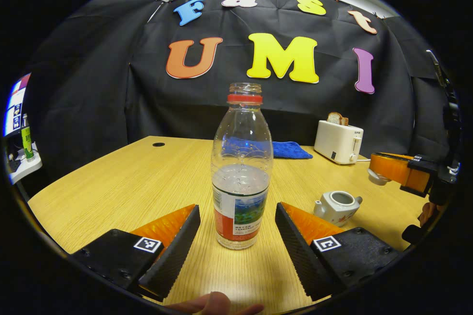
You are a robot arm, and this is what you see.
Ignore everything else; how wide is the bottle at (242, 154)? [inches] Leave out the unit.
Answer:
2.0
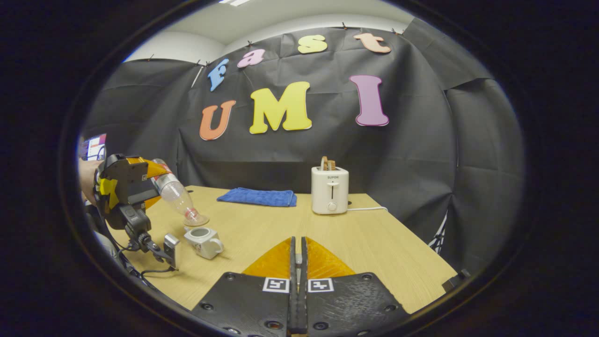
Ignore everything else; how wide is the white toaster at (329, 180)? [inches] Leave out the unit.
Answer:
4.8
